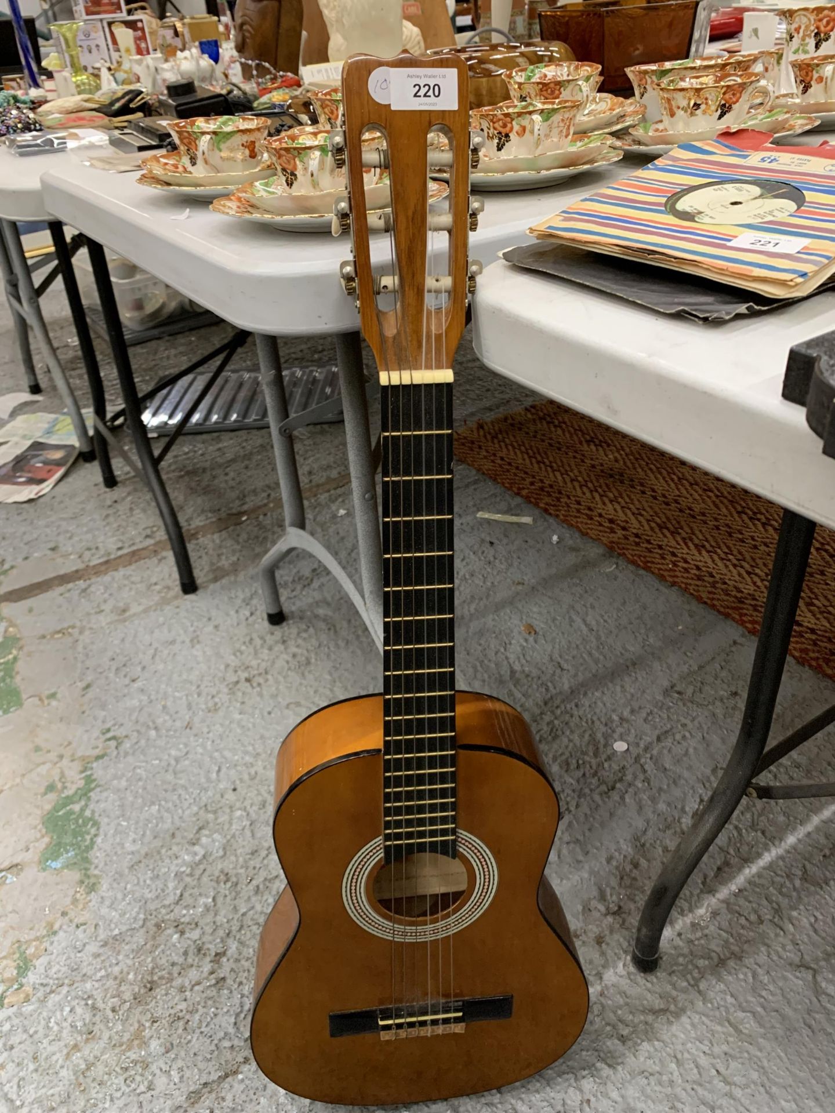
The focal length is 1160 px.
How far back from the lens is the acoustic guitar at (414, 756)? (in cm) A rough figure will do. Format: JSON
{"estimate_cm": 92}
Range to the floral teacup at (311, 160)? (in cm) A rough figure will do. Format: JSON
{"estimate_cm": 97}
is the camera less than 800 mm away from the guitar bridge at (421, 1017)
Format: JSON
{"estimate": false}
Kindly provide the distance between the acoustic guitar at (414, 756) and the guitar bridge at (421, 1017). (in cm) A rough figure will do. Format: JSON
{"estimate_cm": 25}
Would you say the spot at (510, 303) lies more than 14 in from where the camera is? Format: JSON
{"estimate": true}
